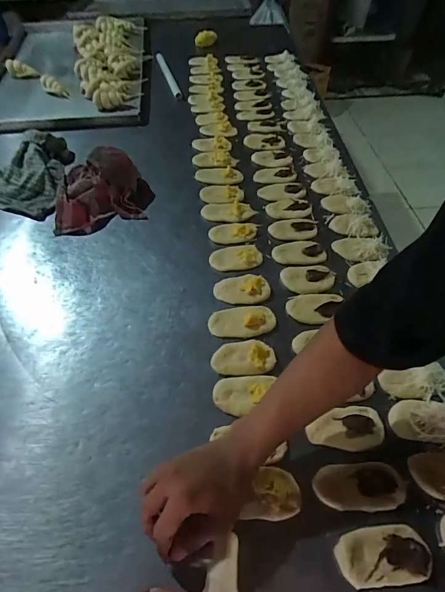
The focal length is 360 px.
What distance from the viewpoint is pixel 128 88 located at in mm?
1003

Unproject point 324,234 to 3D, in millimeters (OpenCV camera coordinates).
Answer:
(193, -117, 677)

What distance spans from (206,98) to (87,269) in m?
0.659

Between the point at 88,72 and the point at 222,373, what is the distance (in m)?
0.964

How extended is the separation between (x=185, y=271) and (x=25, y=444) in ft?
1.160

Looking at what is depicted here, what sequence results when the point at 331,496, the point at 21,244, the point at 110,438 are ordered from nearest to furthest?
the point at 331,496, the point at 110,438, the point at 21,244

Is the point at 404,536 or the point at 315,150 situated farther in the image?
the point at 315,150

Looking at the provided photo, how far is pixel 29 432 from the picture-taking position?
0.480 meters

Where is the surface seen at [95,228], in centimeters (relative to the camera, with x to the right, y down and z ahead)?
(-24.8, -13.4, 70.3)

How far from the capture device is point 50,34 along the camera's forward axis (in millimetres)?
1203

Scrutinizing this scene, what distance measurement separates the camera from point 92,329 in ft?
1.896

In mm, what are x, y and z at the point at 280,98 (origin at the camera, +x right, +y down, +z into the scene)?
(162, -558, 1009)

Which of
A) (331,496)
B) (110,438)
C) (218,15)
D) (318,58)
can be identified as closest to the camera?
(331,496)

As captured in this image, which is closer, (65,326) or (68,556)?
(68,556)

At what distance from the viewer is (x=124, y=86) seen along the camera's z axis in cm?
100.4

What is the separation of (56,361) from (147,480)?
0.248 meters

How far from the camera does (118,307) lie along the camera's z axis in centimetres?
59.6

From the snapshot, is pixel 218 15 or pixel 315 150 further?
pixel 218 15

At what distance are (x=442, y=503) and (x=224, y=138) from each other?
816 millimetres

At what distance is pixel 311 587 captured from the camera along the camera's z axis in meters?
0.373

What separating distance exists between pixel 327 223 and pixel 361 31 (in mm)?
2309

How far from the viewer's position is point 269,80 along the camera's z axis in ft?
3.549

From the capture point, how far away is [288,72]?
105.4cm
